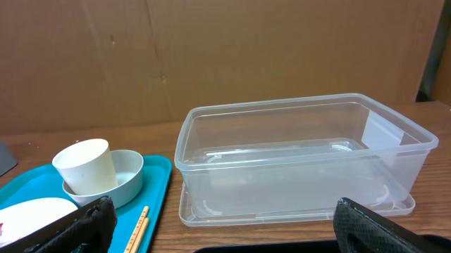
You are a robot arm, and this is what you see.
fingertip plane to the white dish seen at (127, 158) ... 0.28 m
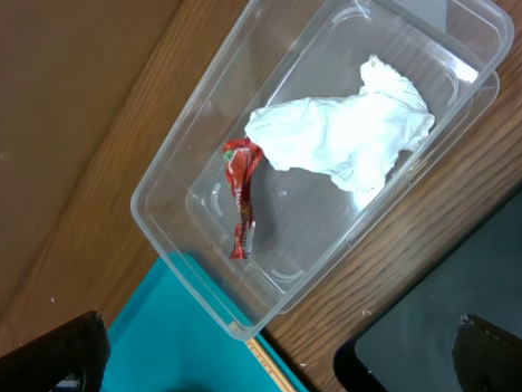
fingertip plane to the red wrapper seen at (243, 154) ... 0.31 m
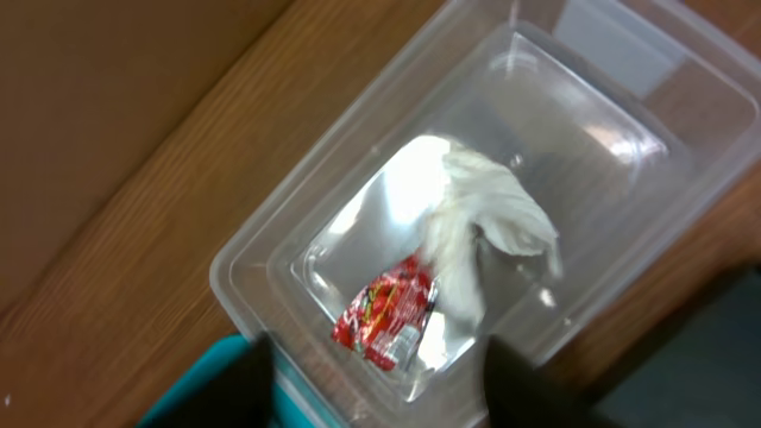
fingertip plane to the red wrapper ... 0.15 m
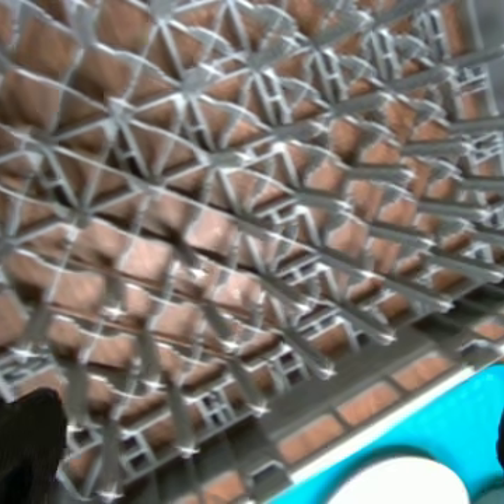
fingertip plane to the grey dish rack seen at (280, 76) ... 0.30 m
